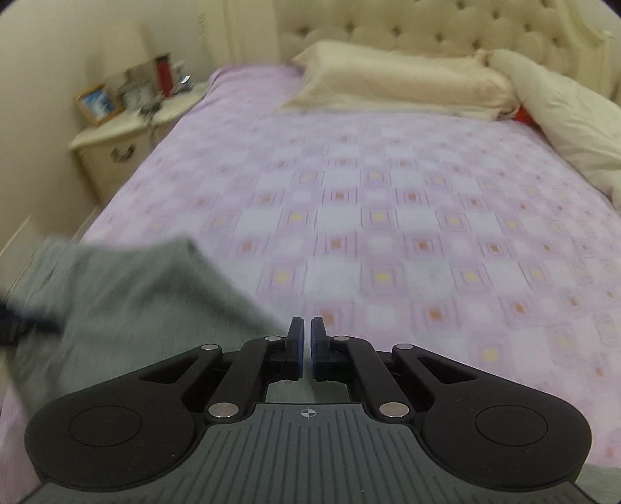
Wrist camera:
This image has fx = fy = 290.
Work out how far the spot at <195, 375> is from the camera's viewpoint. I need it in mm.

70

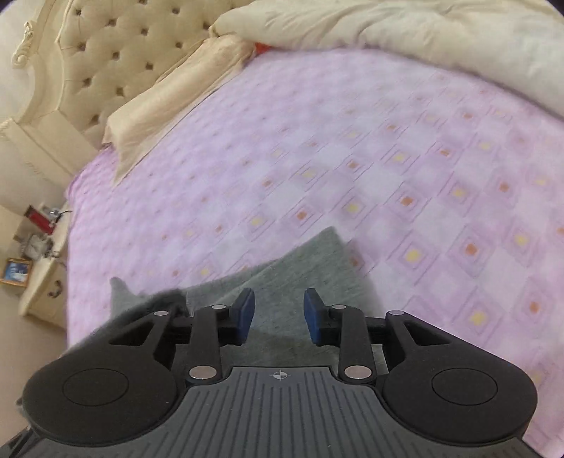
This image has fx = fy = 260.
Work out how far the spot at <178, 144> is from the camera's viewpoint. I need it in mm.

564

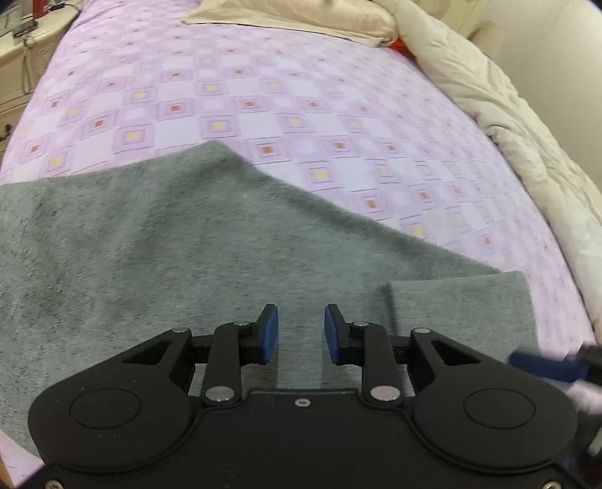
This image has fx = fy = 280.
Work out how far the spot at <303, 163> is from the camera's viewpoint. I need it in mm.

268

